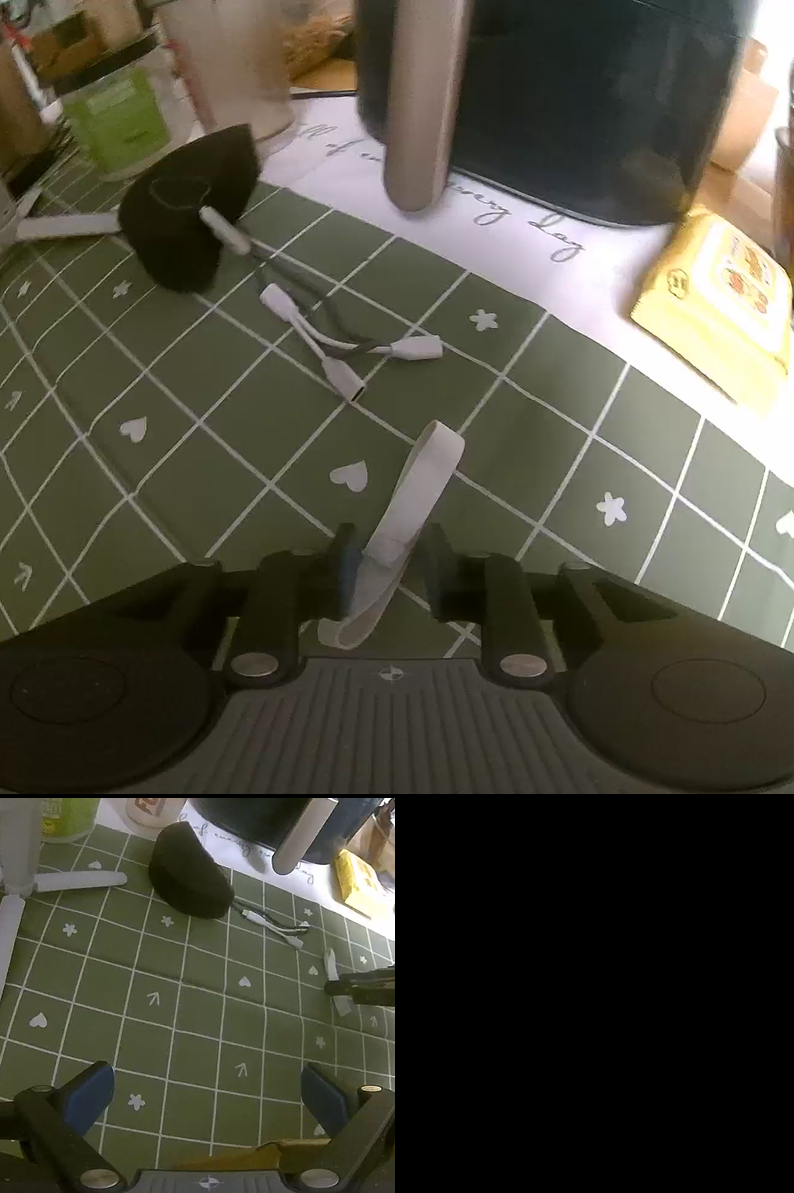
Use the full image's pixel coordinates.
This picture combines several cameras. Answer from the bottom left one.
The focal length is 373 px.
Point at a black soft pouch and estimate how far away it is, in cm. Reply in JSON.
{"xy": [187, 880], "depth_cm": 38.6}
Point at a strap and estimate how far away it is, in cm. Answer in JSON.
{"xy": [331, 965], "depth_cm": 47.2}
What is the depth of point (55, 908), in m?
0.353
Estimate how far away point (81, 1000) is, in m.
0.322
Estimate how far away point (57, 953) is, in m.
0.333
